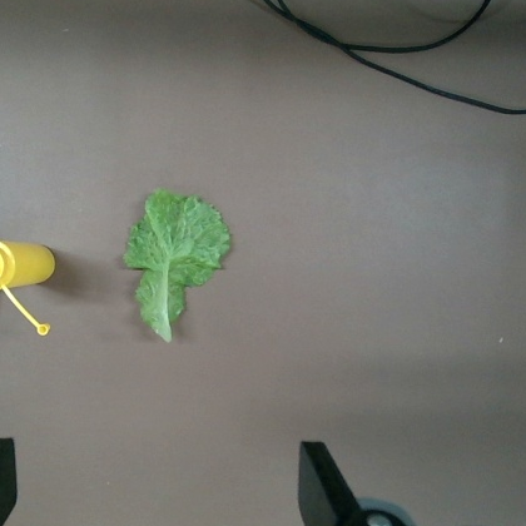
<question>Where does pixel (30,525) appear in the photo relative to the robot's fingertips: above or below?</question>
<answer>Pixel (30,525) appears below the robot's fingertips in the photo.</answer>
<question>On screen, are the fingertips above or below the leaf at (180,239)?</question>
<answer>In the camera image, the fingertips are below the leaf at (180,239).</answer>
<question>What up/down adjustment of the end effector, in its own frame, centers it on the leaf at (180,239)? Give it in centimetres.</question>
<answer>It's 5.5 cm up in the gripper's frame.</answer>
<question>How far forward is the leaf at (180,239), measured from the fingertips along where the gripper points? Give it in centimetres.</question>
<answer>About 41.3 cm, forward only.</answer>
